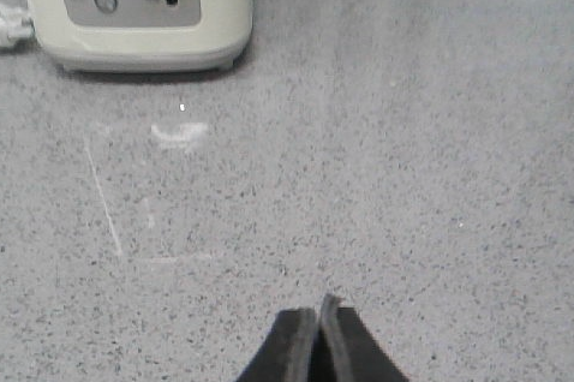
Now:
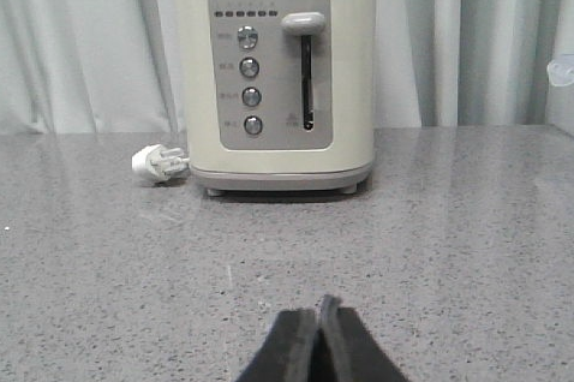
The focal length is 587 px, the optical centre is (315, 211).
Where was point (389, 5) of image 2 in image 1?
out of view
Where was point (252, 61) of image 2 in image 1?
out of view
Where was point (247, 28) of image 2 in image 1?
out of view
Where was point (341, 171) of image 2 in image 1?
[215, 50]
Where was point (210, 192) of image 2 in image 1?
[67, 68]
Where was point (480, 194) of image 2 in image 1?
[362, 68]
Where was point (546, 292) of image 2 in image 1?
[408, 210]
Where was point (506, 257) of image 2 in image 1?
[377, 164]
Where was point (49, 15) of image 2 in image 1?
out of view
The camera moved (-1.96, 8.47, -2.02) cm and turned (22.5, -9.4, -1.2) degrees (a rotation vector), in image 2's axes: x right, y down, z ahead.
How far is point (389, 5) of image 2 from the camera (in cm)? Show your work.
Match in image 1: out of view, so can't triangulate
Depth by eye ≈ 64.0 cm
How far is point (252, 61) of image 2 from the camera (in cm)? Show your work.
Match in image 1: out of view, so can't triangulate
Depth by eye ≈ 41.1 cm
